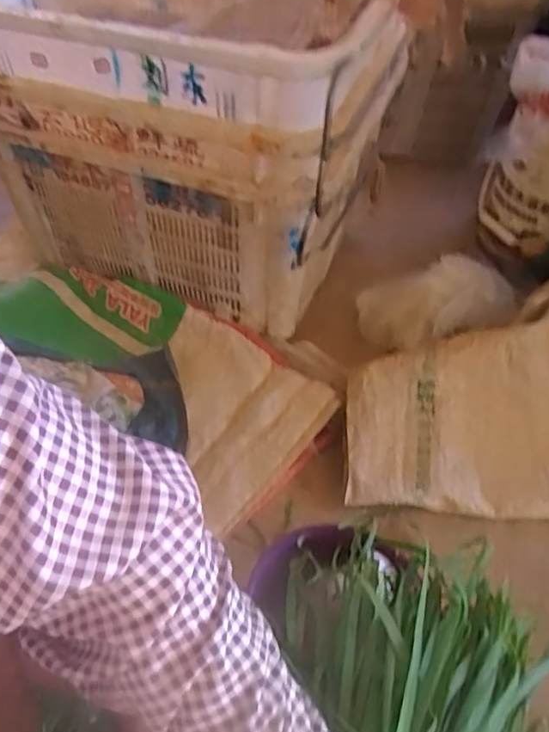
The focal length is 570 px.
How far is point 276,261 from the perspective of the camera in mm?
997

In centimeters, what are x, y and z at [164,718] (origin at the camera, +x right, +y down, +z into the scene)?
(-5.9, 18.9, 27.5)

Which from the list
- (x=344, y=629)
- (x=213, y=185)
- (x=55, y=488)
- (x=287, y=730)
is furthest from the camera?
(x=213, y=185)

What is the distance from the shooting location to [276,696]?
0.296m

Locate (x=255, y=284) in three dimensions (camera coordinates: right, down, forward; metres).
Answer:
(-0.041, -0.133, 1.059)

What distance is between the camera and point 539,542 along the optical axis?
936mm

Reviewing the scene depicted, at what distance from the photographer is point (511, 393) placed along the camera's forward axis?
3.329 ft

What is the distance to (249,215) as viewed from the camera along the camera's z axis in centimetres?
93.0

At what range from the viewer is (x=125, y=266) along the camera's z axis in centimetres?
112.6

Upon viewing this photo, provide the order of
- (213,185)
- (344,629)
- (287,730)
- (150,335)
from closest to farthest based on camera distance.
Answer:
(287,730) < (344,629) < (213,185) < (150,335)

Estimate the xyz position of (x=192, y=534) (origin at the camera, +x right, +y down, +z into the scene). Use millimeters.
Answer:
(-44, 89, 287)

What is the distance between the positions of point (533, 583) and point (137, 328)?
825mm

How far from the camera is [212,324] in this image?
3.749ft

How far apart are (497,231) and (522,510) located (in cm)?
65.5

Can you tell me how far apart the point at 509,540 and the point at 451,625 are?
1.694 ft

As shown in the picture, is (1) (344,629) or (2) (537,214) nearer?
(1) (344,629)

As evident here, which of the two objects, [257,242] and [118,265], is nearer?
[257,242]

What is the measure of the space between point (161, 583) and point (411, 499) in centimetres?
73.0

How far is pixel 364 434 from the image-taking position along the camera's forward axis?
0.963 meters

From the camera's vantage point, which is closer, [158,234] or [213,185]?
[213,185]

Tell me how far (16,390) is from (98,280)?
98.8 centimetres

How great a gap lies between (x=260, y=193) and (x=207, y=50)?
0.190 meters

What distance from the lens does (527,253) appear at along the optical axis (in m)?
1.346
